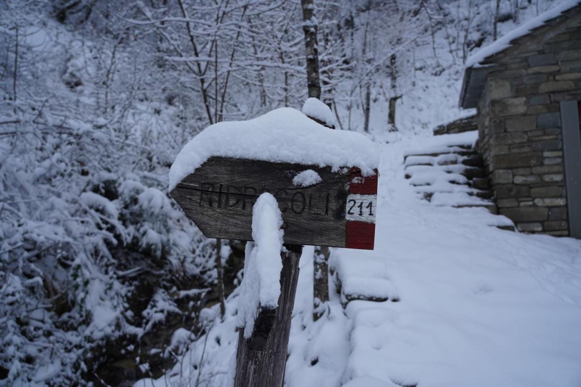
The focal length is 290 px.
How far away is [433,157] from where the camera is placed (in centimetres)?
631

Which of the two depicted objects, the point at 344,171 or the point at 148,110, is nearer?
the point at 344,171

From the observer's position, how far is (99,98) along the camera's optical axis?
468cm

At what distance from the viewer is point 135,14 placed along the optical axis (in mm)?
5484

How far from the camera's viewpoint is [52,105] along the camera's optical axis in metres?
3.28

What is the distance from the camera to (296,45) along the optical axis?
5.14 meters

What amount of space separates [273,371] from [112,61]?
17.1 feet

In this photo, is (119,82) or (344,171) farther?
(119,82)

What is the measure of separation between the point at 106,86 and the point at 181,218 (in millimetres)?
2409

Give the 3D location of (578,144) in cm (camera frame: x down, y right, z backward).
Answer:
(-74, 441, -446)

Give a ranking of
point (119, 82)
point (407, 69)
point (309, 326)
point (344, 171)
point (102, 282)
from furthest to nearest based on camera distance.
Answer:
1. point (407, 69)
2. point (119, 82)
3. point (102, 282)
4. point (309, 326)
5. point (344, 171)

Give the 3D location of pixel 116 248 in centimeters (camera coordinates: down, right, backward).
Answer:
(78, -248, -416)

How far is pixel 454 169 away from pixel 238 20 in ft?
15.5

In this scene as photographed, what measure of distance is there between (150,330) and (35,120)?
2828 mm

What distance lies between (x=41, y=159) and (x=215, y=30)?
102 inches

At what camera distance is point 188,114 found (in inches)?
273

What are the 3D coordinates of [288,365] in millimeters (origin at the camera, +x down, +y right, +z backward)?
(1465, -14, -2477)

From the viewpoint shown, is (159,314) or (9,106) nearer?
(9,106)

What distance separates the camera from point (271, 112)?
997mm

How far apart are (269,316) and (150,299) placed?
4.02 metres

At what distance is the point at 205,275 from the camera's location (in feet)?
15.8

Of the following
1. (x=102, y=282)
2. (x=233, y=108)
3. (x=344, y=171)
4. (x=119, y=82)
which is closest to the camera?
(x=344, y=171)

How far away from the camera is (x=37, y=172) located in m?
3.13
